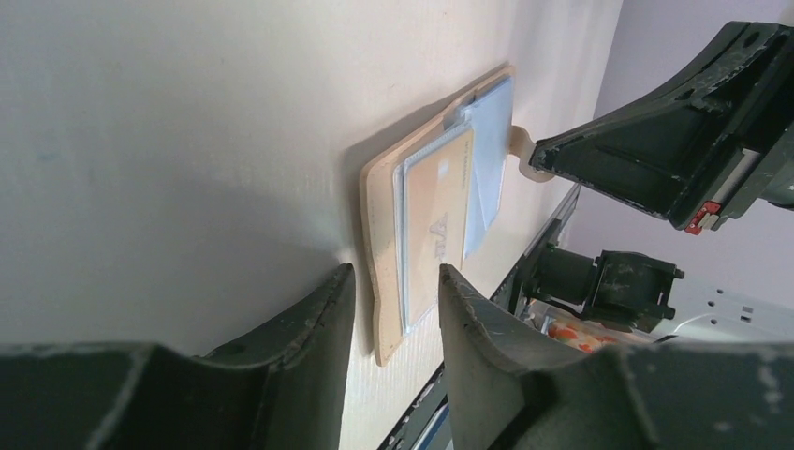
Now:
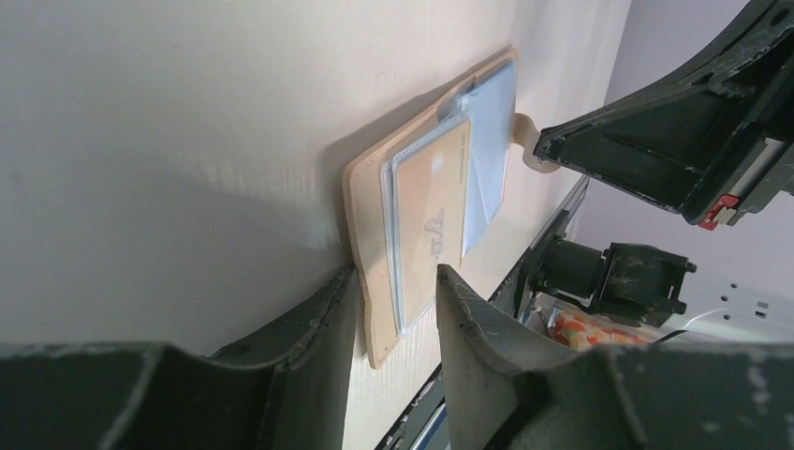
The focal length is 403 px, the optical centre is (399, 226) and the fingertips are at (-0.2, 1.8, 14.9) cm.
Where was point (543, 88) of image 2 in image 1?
[537, 101]
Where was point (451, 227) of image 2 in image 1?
[454, 230]
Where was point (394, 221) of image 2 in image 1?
[404, 222]
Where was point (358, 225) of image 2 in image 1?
[371, 224]
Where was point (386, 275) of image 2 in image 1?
[394, 273]
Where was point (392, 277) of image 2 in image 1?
[400, 276]
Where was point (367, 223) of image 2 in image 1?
[379, 223]
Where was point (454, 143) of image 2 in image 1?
[458, 151]
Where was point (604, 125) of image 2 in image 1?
[595, 137]
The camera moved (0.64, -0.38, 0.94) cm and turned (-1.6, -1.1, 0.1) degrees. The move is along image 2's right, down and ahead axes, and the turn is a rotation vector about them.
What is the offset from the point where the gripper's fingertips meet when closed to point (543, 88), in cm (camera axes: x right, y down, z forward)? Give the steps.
Match in image 1: (537, 101)
Lens distortion: small
Without the rotation = (537, 101) rotated by (1.6, 1.1, -0.1) degrees = (547, 87)
Disparity in x = 547 − 543 = 4 px, too small to triangulate
Depth by eye ≈ 30.9 cm
Right of the camera ≈ 11.2 cm
Down from the camera ≈ -10.6 cm
From the fingertips = (right, down, depth) − fingertips = (11.2, -10.6, 30.9) − (-0.2, 1.8, 14.9) = (11.4, -12.4, 16.0) cm
Between the fingers? no
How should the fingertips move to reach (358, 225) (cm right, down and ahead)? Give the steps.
Match in image 1: (371, 224)
Lens distortion: small
Without the rotation = (371, 224) rotated by (1.6, 1.1, -0.1) degrees = (379, 213)
Disparity in x = 379 − 358 = 21 px
Pixels from centre = 379 − 399 = -20 px
Depth = (focal length × move right − pixels from centre × move ahead) ÷ disparity = (403 × 0.64 − (-20) × 0.94) ÷ 21 = (257.92 − (-18.8)) ÷ 21 = 276.72 ÷ 21 = 13.2 cm
Right of the camera = (x − centre x) × depth ÷ focal length = (358 − 399) × 13.2 ÷ 403 = -1.3 cm
Down from the camera = (y − centre y) × depth ÷ focal length = (225 − 226) × 13.2 ÷ 403 = 0.0 cm
From the fingertips = (right, down, depth) − fingertips = (-1.3, 0.0, 13.2) − (-0.2, 1.8, 14.9) = (-1.1, -1.8, -1.7) cm
Between the fingers? no
